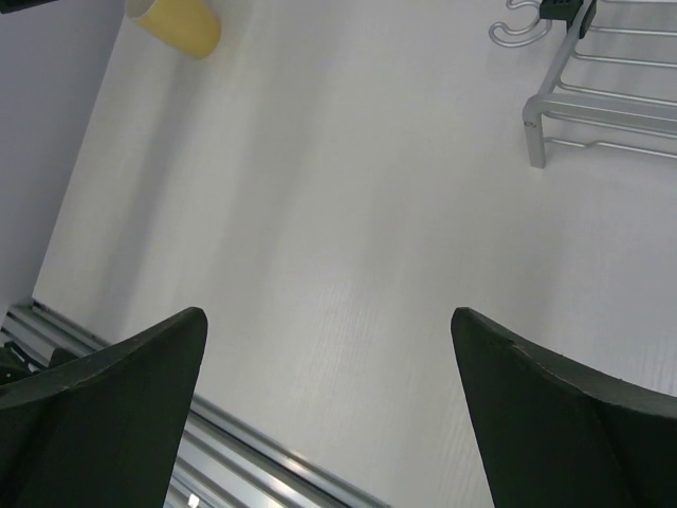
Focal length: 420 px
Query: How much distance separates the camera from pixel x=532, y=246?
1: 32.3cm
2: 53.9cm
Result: 1
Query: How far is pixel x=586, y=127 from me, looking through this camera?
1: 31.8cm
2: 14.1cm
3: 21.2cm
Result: 1
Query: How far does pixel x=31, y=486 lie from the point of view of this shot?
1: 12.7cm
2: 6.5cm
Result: 2
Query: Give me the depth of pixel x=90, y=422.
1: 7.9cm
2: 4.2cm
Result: 1
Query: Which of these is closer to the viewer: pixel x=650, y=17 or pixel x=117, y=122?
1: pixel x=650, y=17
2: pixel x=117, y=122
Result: 1
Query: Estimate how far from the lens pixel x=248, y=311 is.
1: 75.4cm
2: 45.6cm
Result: 2
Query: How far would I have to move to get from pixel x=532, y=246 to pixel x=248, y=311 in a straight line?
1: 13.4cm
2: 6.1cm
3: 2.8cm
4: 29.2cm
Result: 4
